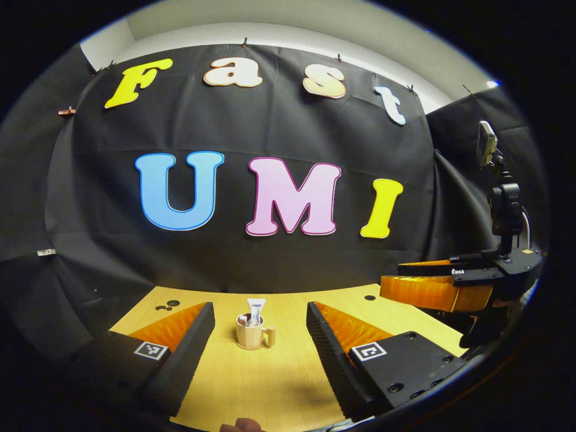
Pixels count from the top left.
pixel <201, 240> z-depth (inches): 26
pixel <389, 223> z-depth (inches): 33
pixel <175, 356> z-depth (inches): 2
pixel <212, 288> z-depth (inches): 30
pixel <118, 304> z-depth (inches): 21
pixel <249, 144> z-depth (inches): 25
